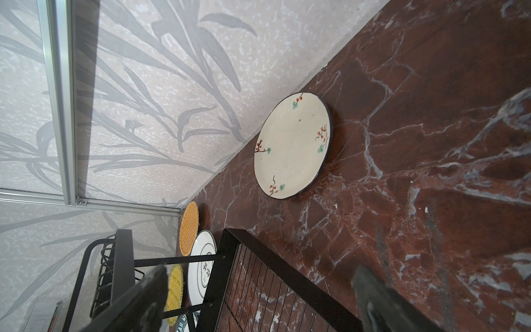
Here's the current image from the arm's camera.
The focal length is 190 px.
Approach-axis distance from fingertips to the cream flowered plate at 296,134, please.

around 11.6 in

Left or right: where is the cream flowered plate at 296,134 relative to the jaws?

right

